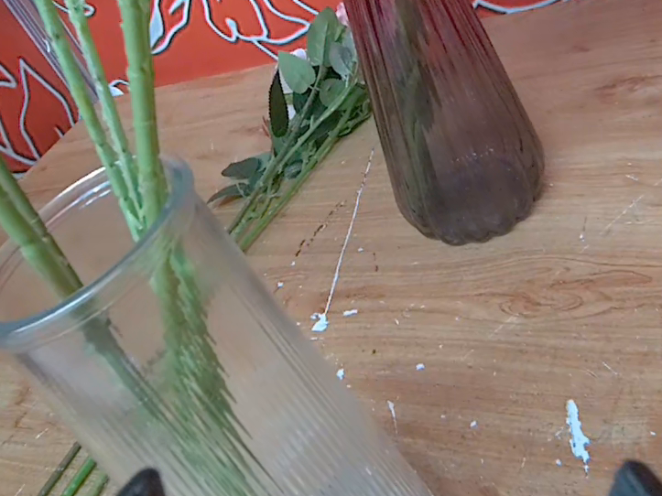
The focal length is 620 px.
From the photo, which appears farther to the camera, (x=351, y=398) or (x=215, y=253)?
(x=351, y=398)

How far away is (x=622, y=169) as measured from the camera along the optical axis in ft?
1.250

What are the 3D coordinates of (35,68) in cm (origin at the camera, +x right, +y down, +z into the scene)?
(-42.1, -24.8, 90.7)

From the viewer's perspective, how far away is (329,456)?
221 millimetres

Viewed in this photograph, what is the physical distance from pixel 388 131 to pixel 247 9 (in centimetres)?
45.6

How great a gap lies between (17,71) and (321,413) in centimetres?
84.7

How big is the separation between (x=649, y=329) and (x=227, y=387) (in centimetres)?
22.2

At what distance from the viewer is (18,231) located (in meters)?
0.151

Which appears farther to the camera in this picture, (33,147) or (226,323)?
(33,147)

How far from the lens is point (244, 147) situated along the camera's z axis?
637mm

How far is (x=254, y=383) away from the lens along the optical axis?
197mm

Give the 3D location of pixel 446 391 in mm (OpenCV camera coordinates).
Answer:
(63, 69, 339)

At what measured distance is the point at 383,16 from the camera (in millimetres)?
323

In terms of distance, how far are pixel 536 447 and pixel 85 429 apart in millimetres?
201

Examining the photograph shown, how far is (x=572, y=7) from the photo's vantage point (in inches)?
21.26

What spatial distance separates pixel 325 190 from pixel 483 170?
181mm

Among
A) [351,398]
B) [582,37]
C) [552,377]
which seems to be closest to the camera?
[351,398]

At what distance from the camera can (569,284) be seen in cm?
34.4

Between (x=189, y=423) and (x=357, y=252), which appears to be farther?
(x=357, y=252)

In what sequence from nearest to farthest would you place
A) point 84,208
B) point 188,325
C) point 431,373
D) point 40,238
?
point 40,238 < point 188,325 < point 84,208 < point 431,373

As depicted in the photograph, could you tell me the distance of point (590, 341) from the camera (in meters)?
0.317

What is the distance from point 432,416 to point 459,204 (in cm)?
12.0

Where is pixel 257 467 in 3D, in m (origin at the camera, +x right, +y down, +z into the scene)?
(-0.021, 0.061, 0.204)
